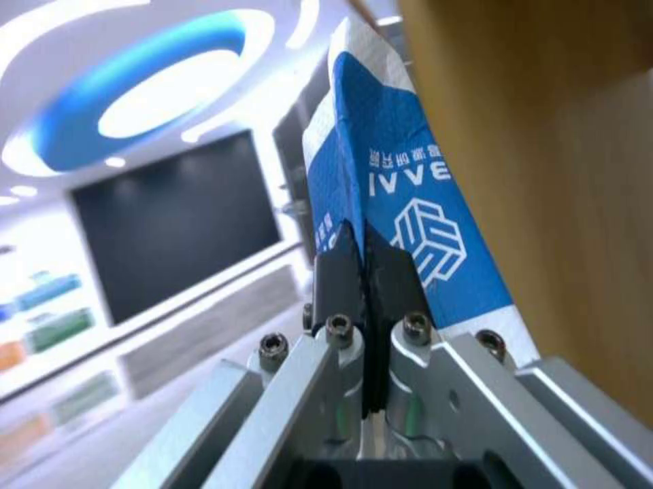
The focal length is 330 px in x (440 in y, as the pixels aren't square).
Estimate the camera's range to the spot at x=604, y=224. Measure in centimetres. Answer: It's about 32.7cm away.
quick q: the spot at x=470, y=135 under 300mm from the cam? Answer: yes
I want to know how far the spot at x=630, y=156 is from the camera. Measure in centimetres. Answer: Close to 35.9cm.
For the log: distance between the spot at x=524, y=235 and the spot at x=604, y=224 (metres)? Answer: About 0.128m.
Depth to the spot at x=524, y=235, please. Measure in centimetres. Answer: Depth: 27.2cm.
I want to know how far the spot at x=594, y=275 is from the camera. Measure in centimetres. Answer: It's 31.4cm away.
